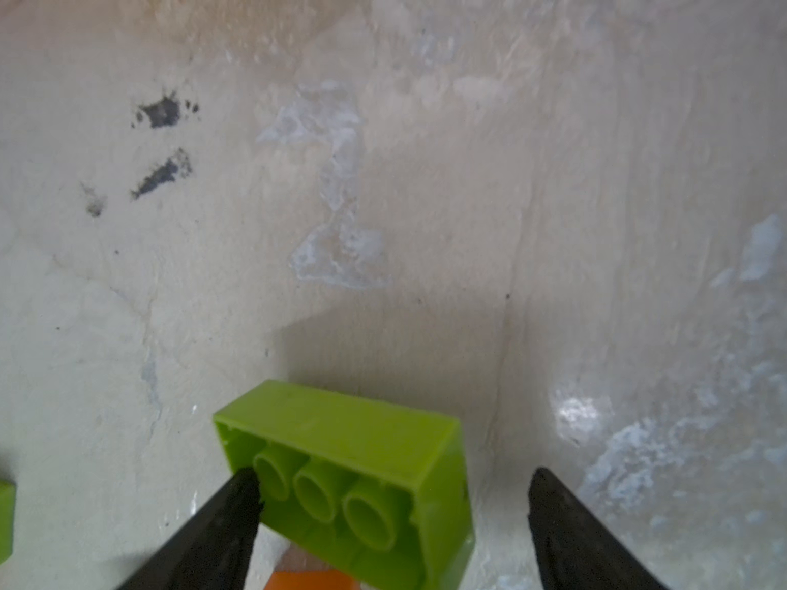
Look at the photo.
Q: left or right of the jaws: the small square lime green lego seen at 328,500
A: Left
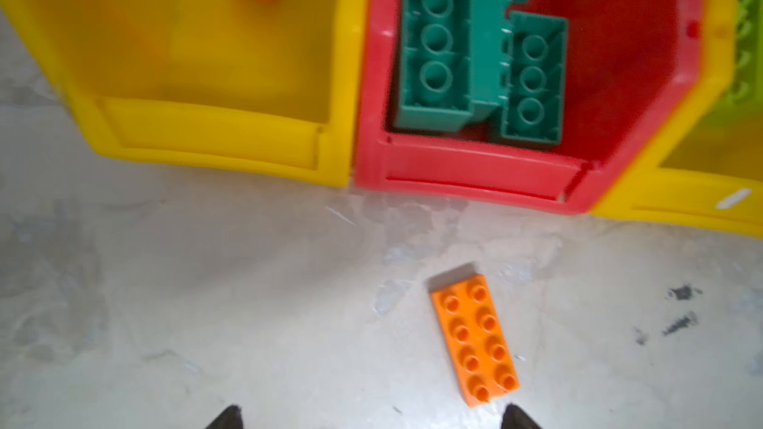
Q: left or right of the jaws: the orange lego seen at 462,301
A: Right
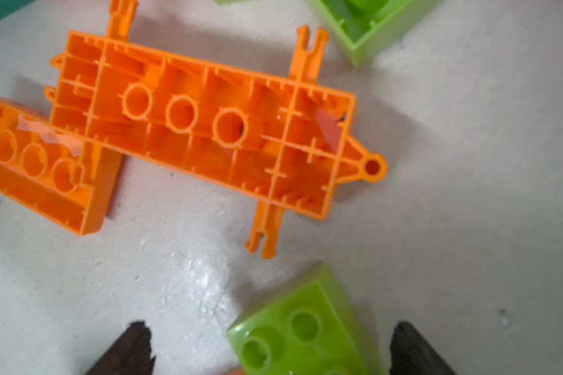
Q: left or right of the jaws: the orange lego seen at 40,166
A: Left
